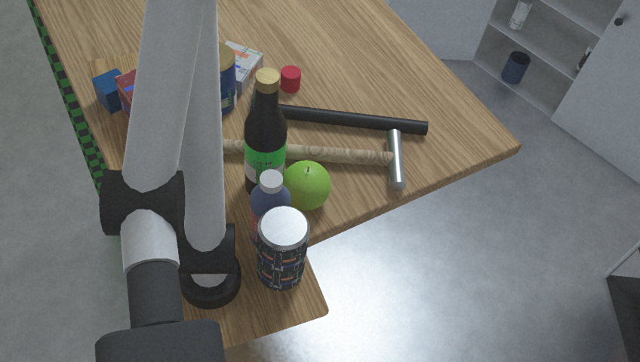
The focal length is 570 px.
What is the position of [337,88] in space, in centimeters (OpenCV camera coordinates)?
(3.3, -16.9, 104.6)

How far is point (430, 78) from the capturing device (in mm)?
1088

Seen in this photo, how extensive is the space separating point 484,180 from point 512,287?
43.9 centimetres

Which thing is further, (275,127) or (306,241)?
(275,127)

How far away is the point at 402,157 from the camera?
93.0 centimetres

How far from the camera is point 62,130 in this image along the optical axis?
208.0cm

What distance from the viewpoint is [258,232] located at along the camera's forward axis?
0.708 meters

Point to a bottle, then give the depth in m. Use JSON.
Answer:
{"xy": [264, 130], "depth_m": 0.761}

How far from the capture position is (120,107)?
0.958 metres

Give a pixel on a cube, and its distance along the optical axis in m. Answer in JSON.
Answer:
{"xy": [108, 90], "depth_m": 0.924}

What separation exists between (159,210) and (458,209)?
1.653 metres

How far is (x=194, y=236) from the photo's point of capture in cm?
66.8

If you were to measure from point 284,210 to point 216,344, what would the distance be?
274 millimetres

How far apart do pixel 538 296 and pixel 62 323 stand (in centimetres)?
147.6

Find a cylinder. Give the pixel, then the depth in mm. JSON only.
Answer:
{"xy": [290, 79], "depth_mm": 998}

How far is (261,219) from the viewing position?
2.348ft

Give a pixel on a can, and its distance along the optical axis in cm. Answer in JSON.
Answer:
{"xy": [281, 247], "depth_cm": 69.6}

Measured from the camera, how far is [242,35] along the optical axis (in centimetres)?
110.9

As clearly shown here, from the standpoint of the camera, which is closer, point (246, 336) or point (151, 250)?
point (151, 250)

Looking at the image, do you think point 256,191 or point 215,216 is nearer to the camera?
point 215,216

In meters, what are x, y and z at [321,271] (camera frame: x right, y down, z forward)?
(0.006, 0.291, 1.840)
